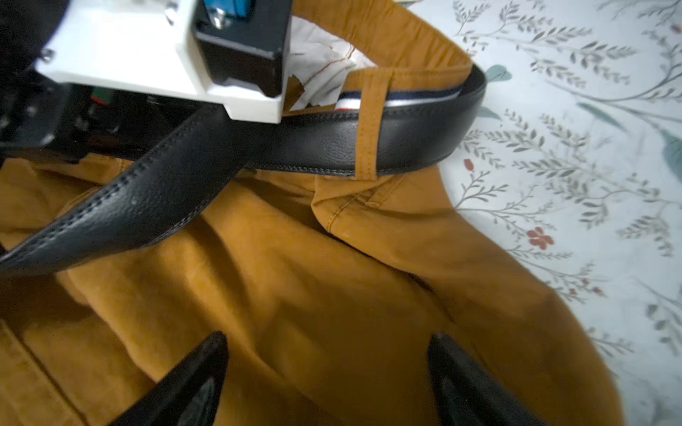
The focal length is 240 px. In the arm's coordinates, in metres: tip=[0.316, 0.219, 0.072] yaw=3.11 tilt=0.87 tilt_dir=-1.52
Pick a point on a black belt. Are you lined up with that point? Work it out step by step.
Black belt: pixel (157, 196)
Spot straight below the gripper: (341, 335)
Offset right in the picture ≈ -0.061 m
Offset up in the picture ≈ 0.047 m
Picture right, in the arm's axes = (cos(yaw), sin(yaw)) = (cos(3.11), sin(3.11)) = (-1.000, 0.032)
Picture up, in the arm's axes = (-sin(yaw), cos(yaw)) = (-0.032, -1.000)
Move = offset right · picture right + offset up · picture up = -0.061 · (-1.000, 0.032) + 0.047 · (-0.032, -1.000) = (0.059, -0.049) m
Target = tip + move = (0.316, 0.219) + (0.059, -0.049) = (0.375, 0.170) m
Length of the move = √(0.059² + (-0.049)²) = 0.077 m
Lined up (within 0.02 m)? 0.077 ≥ 0.02, so no
